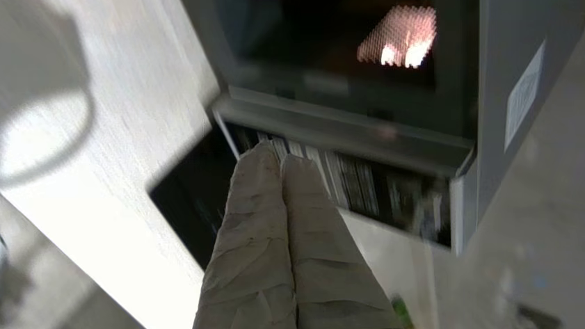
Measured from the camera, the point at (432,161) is 360 mm away.
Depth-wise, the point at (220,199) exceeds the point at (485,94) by 229 mm.
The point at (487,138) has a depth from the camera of 373 mm.
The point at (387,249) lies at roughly 1234 mm from the camera.
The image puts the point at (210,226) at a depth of 560 mm.
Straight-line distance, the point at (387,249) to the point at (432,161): 913 mm.
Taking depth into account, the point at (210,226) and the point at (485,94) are 349 mm apart.
